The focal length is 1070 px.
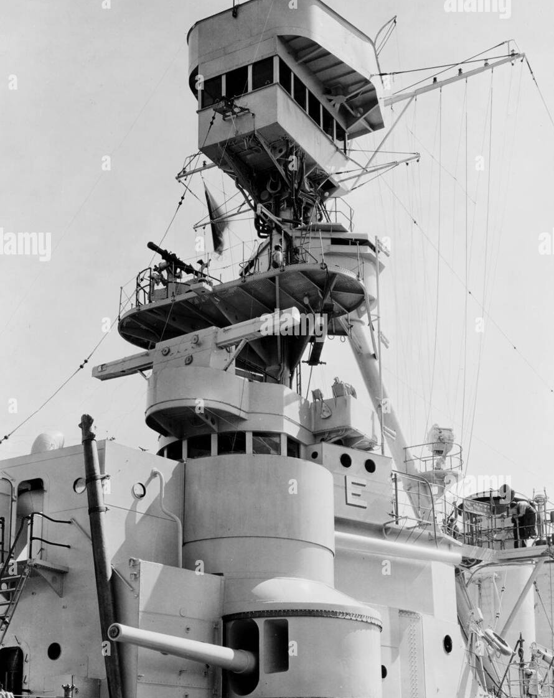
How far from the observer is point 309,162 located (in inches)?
906

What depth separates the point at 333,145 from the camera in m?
23.7

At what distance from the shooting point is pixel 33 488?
1780 centimetres

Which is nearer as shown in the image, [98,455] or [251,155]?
[98,455]

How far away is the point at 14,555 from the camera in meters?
17.3

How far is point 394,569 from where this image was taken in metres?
21.2

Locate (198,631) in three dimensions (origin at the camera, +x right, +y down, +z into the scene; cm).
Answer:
(-121, 437, 1656)

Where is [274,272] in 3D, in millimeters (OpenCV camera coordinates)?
(-42, -1501, 20949)

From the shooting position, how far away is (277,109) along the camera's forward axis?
21.6 metres

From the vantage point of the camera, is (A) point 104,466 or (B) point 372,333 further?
(B) point 372,333

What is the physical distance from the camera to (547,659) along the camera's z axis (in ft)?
89.6

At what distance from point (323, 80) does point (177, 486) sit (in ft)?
33.1

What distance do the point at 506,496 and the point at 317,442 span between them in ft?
38.2

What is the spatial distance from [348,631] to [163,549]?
331cm

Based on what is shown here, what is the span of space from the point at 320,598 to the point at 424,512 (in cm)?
597

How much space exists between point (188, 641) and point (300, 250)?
9.40m

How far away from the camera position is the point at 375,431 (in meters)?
21.9

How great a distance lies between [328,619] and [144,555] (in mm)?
3125

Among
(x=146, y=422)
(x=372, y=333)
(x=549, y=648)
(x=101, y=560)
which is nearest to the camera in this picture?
(x=101, y=560)

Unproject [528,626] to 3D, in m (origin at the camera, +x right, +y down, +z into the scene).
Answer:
(7.16, 7.90, 30.32)

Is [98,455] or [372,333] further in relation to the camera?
[372,333]

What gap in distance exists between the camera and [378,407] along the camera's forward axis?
24.4 meters

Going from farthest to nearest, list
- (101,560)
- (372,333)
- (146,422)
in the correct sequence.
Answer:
1. (372,333)
2. (146,422)
3. (101,560)
